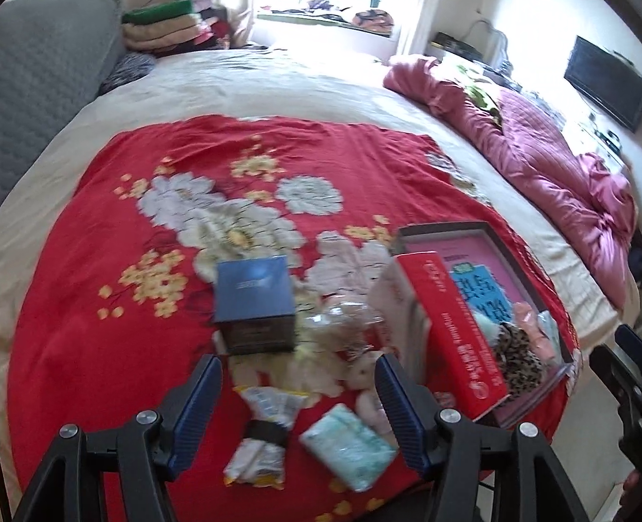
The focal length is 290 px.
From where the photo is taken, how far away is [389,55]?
247.2cm

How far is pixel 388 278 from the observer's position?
11.36 inches

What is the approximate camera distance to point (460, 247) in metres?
0.448

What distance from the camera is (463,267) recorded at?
16.53 inches

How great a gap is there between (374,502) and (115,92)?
4.414ft

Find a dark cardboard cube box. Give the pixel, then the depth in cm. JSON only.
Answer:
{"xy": [255, 303], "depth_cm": 25.4}

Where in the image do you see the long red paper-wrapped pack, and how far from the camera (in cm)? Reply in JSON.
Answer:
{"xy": [449, 326], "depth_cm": 24.6}

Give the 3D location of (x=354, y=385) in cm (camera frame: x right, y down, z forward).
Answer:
(3.5, 12.4, 26.7)

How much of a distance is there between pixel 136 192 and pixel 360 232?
373mm

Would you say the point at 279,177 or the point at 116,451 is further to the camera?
the point at 279,177

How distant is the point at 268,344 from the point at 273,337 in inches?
0.54

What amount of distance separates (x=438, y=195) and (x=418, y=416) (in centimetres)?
53.4

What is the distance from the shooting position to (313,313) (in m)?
0.324

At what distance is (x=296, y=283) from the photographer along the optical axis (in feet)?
1.144

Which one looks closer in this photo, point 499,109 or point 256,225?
point 256,225

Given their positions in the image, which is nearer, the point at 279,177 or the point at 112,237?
the point at 112,237

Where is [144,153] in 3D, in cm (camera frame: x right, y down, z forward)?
(-34.2, -22.2, 46.4)

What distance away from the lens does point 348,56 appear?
5.259 feet

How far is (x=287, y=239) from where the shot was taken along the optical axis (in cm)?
39.0
